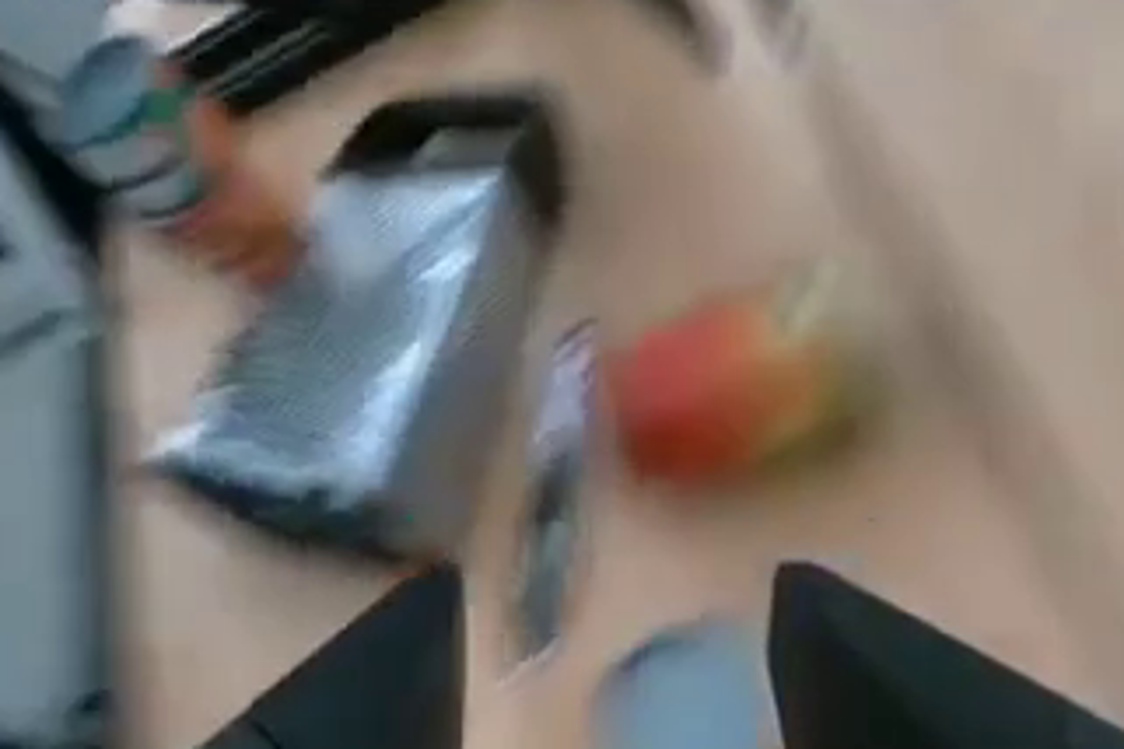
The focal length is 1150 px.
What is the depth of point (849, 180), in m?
0.498
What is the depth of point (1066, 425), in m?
0.366
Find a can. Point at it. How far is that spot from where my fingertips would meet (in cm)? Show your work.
Where the fingertips would meet: at (638, 621), depth ≈ 10.9 cm
Can: at (148, 131), depth ≈ 51.3 cm
Ahead = object depth − fingertip depth = 51.3 − 10.9 = 40.4 cm
Right of the fingertips ≈ -18.1 cm
Down from the fingertips ≈ -15.1 cm
Distance = √(ahead² + right² + down²) = √(40.4² + (-18.1)² + (-15.1)²) = 46.8 cm
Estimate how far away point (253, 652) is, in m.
0.521
